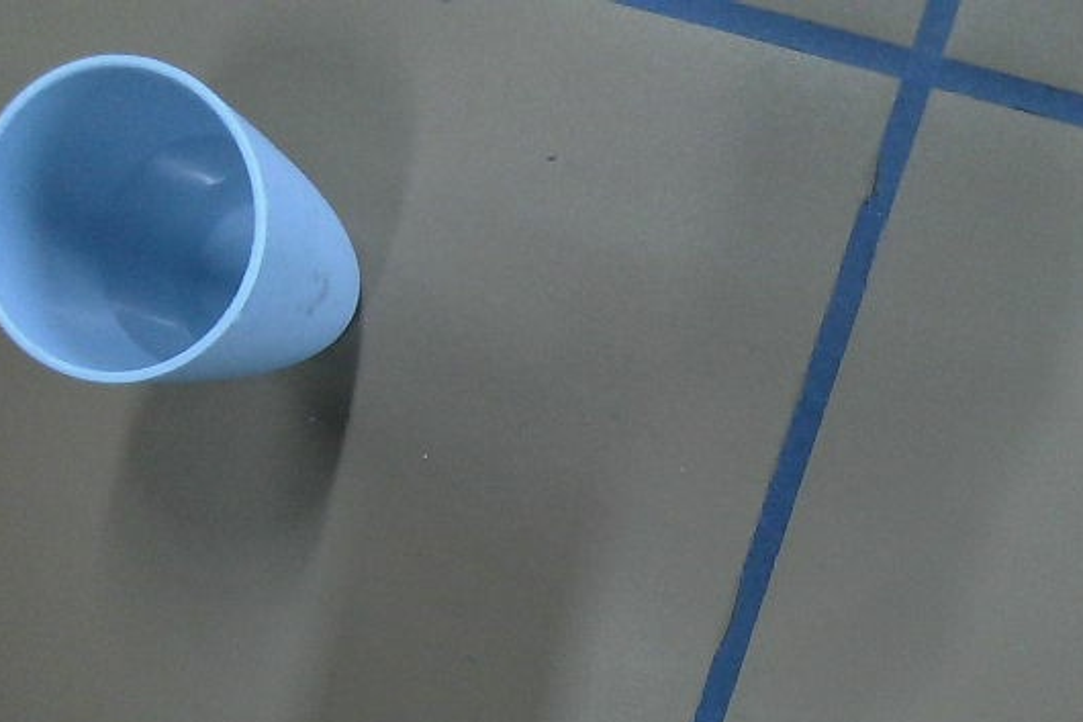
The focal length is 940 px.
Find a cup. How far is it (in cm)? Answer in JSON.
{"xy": [154, 246], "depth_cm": 30.3}
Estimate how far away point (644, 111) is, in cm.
31.7
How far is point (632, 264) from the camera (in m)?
0.321
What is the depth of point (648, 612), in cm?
32.9
